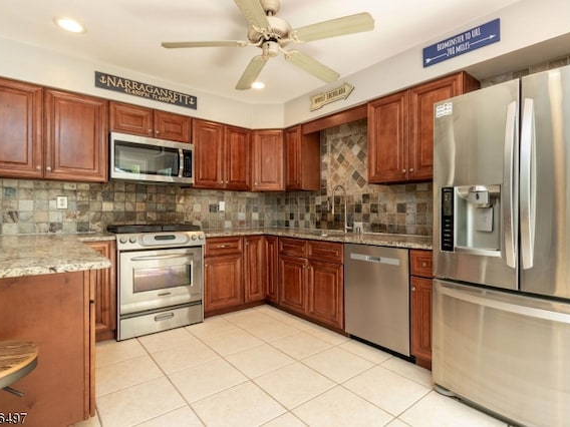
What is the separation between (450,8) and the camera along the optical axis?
2.06 m

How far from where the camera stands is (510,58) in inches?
83.0

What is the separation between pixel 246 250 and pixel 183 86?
77.0 inches

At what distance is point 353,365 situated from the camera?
2316mm

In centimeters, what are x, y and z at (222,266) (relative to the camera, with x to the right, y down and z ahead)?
(-69, 58, 346)

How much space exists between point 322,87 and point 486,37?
1.66 metres

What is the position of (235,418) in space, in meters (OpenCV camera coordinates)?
(-0.27, 1.13, 1.72)

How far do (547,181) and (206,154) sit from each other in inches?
123

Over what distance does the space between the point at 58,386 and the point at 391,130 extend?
9.32 ft

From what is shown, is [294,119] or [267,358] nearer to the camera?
[267,358]

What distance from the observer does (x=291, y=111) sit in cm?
392

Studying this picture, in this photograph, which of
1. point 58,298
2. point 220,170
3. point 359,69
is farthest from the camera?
point 220,170

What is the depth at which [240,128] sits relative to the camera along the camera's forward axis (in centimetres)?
396

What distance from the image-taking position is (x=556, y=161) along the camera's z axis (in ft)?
4.77

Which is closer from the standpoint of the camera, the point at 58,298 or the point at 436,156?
the point at 58,298

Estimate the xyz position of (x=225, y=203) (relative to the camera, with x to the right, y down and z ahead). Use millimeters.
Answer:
(-789, -128, 4167)

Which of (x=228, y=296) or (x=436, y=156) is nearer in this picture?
(x=436, y=156)

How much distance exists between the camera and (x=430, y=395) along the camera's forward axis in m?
1.92

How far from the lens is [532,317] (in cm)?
152

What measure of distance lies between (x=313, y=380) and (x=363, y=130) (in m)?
2.54

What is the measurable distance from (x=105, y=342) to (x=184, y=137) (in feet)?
7.03

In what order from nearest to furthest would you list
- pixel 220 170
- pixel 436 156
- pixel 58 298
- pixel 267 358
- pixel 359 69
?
pixel 58 298, pixel 436 156, pixel 267 358, pixel 359 69, pixel 220 170

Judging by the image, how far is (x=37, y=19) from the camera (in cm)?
232
